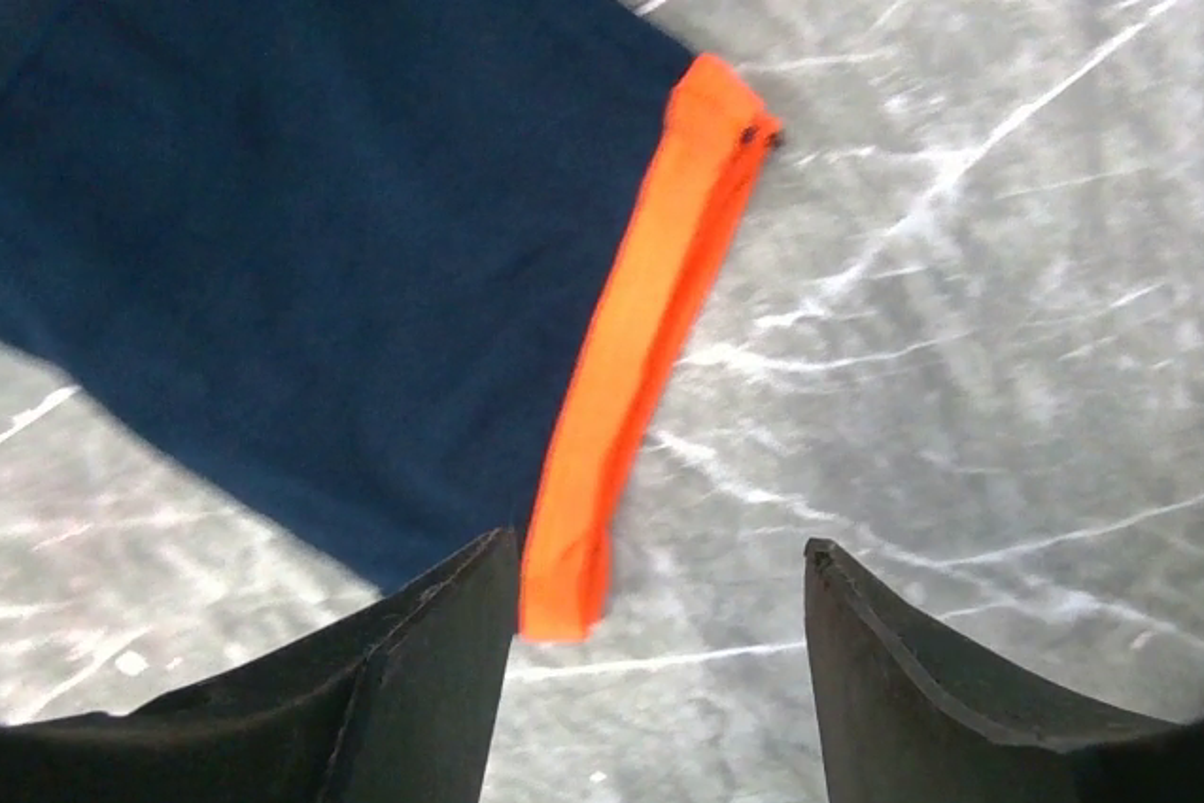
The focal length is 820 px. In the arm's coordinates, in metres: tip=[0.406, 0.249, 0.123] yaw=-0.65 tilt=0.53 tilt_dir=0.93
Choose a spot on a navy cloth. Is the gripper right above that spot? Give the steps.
Navy cloth: pixel (269, 206)
Going straight down, the gripper lands at: (672, 390)
Offset right in the picture ≈ -0.110 m
Offset up in the picture ≈ 0.056 m
Picture right, in the arm's axes = (cos(yaw), sin(yaw)) = (cos(-0.65), sin(-0.65)) = (0.796, -0.605)
Picture up, in the arm's axes = (-sin(yaw), cos(yaw)) = (0.605, 0.796)
Move = offset right × picture right + offset up × picture up = -0.110 × (0.796, -0.605) + 0.056 × (0.605, 0.796) = (-0.054, 0.111) m
Goal = tip + move = (0.406, 0.249) + (-0.054, 0.111) = (0.352, 0.360) m
Distance to move = √((-0.054)² + 0.111²) = 0.123 m
Lined up (within 0.02 m)? 0.123 ≥ 0.02, so no
